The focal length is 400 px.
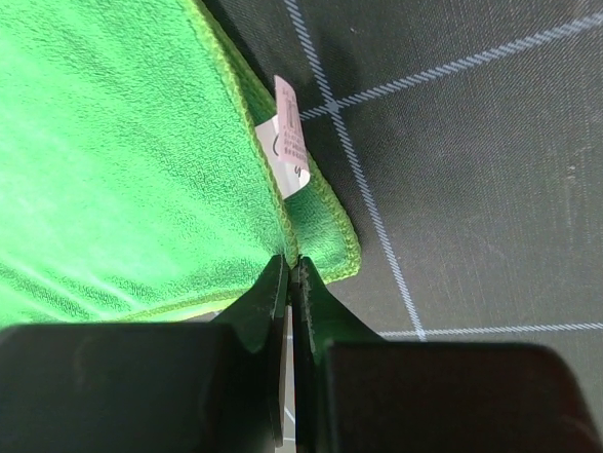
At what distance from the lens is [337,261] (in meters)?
0.162

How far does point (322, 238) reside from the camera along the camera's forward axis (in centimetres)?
15.8

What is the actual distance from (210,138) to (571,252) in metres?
0.131

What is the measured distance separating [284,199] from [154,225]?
0.223 ft

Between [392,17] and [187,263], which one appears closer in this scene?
[392,17]

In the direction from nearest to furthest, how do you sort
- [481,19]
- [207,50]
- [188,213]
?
[481,19] < [207,50] < [188,213]

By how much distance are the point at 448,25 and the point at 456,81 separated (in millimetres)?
15

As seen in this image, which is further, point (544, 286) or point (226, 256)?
point (226, 256)

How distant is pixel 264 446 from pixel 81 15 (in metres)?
0.140

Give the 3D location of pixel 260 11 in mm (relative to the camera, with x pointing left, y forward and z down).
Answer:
(12, 118, -64)

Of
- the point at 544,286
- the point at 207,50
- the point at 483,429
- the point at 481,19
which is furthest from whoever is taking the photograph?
the point at 544,286

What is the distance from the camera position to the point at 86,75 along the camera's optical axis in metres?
0.143

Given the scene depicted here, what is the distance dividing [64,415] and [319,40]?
0.114 meters

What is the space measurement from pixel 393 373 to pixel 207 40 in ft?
0.388

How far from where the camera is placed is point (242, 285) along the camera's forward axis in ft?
0.605

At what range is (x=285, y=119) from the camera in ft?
0.415

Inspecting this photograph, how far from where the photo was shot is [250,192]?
0.153 metres

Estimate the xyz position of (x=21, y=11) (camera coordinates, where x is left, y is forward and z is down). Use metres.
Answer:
(0.096, 0.134, -0.074)

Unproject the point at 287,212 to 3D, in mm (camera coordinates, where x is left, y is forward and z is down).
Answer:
(5, 153, -6)

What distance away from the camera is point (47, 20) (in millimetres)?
134

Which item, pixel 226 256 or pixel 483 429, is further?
pixel 226 256

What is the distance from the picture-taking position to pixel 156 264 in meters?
0.197

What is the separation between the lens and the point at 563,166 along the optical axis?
0.119 metres
